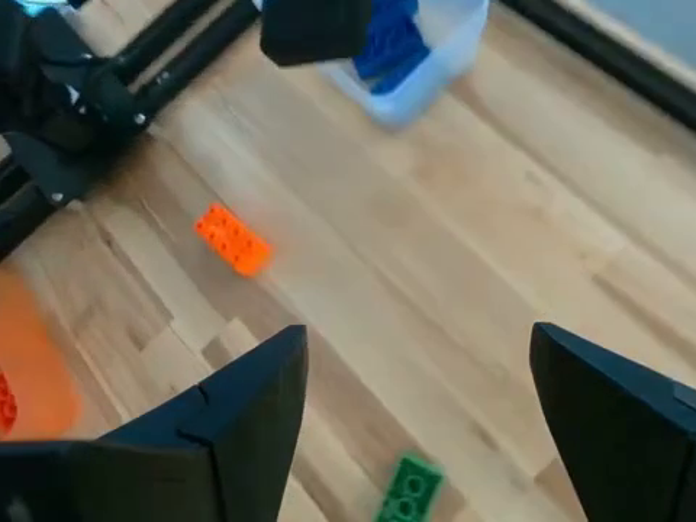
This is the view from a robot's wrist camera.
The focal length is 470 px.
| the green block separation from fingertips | 257 mm |
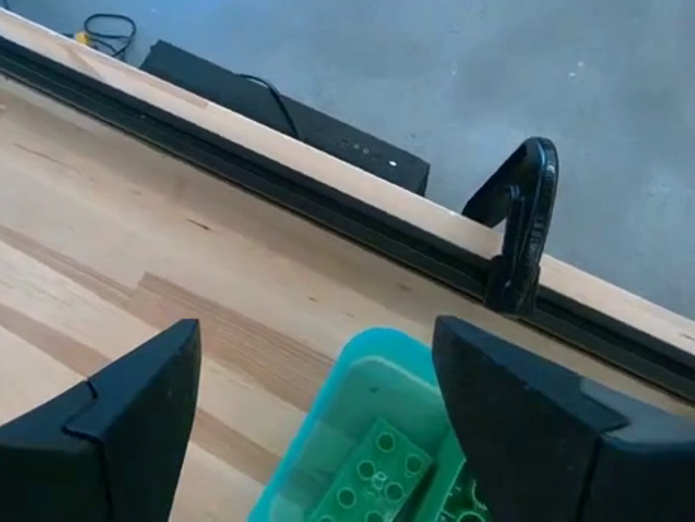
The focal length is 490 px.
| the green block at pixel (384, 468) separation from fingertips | 165 mm |
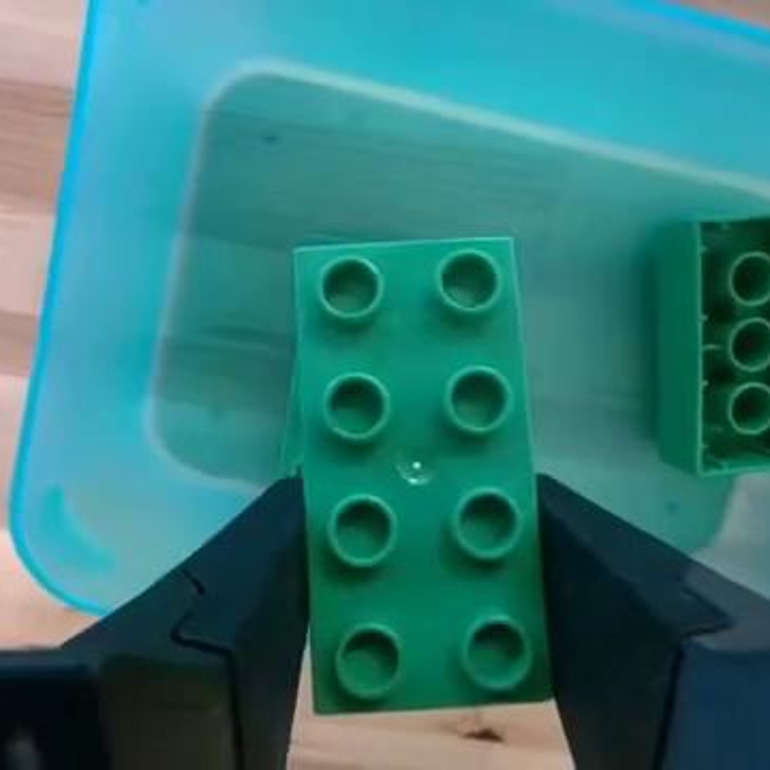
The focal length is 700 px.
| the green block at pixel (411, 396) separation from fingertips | 22 mm |
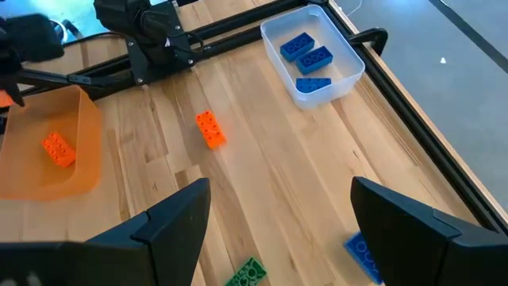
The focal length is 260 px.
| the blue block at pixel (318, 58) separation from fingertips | 430 mm |
